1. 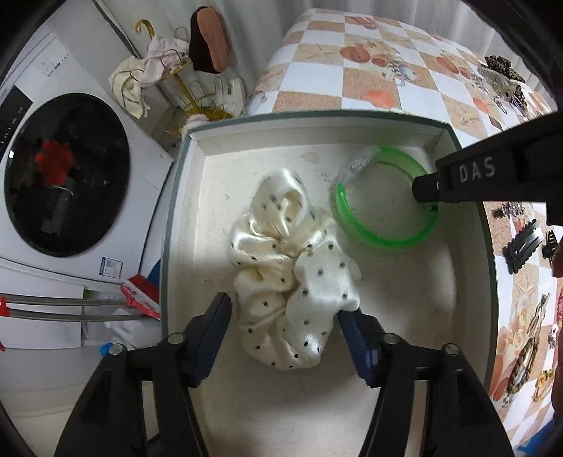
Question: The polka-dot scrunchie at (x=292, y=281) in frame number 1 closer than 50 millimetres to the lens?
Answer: Nope.

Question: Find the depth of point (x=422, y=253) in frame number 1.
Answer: 127 millimetres.

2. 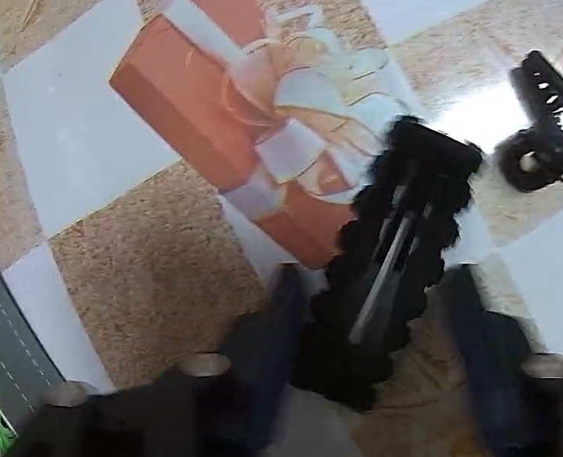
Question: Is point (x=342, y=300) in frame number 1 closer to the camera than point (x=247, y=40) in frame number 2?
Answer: Yep.

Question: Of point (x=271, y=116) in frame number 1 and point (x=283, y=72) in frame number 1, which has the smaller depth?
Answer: Point (x=271, y=116) in frame number 1.

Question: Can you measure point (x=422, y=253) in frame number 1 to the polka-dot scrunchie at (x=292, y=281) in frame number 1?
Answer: 95 millimetres.

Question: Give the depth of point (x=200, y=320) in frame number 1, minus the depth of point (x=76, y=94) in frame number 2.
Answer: -60 millimetres.

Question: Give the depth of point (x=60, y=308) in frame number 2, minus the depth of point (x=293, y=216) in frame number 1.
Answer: 44 millimetres.

